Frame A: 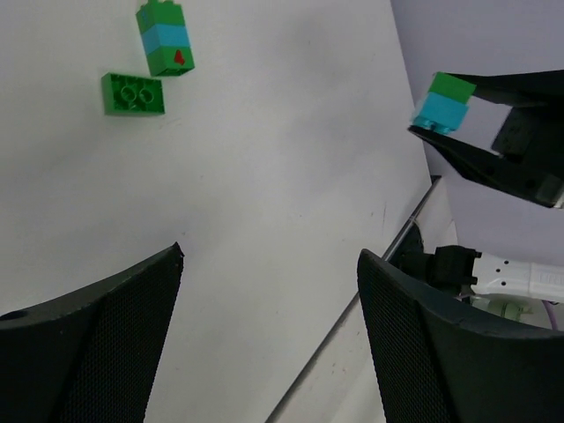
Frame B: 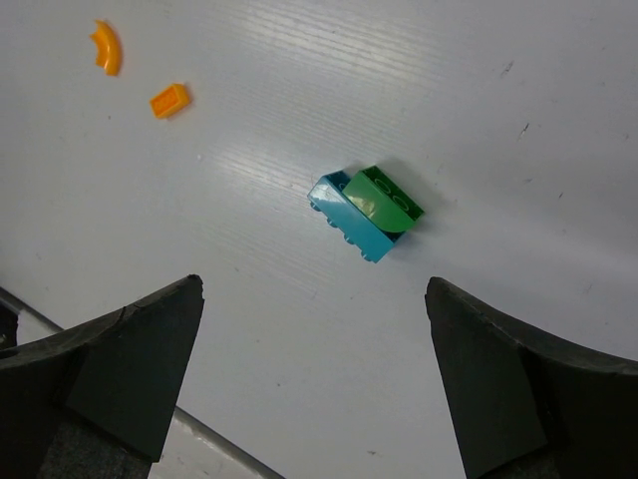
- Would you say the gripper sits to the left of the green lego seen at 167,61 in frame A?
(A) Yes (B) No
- B
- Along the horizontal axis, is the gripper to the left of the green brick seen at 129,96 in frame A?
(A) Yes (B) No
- B
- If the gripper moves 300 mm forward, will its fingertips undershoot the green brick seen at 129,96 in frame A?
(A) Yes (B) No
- B
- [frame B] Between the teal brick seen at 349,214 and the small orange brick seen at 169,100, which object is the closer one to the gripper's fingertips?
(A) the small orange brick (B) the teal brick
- B
